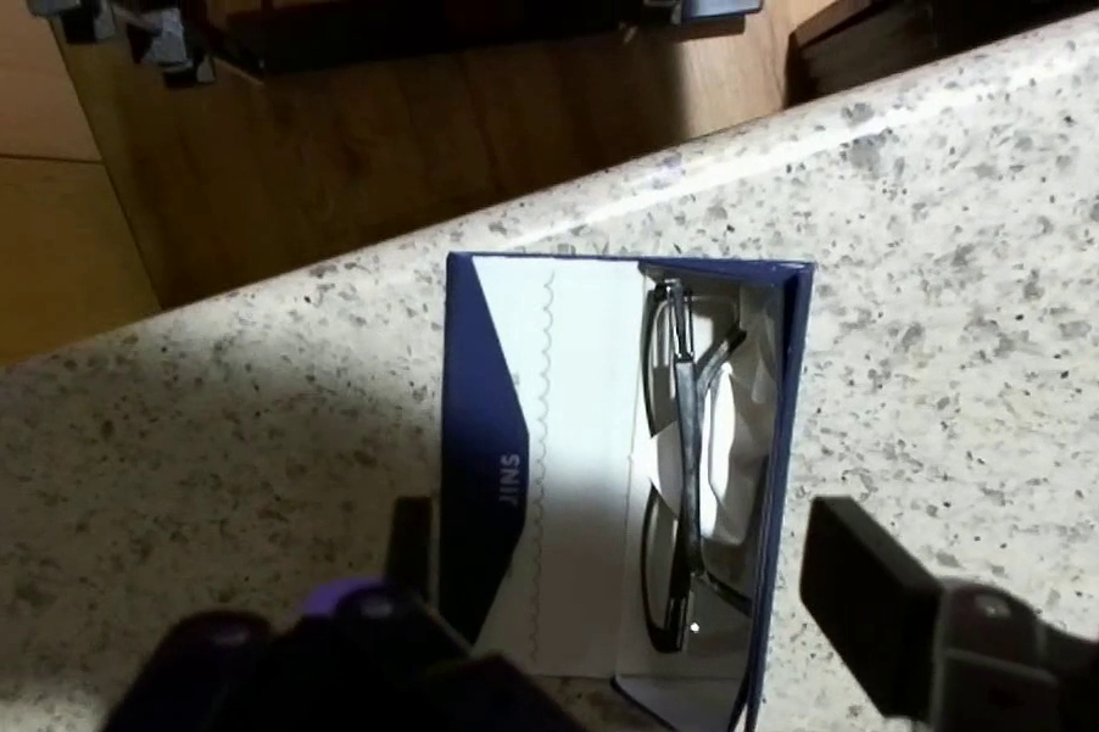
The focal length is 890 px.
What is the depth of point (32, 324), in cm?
84.9
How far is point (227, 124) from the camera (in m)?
1.168
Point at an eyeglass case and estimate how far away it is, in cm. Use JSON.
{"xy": [535, 594], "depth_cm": 35.4}
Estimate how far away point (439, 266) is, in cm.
32.5
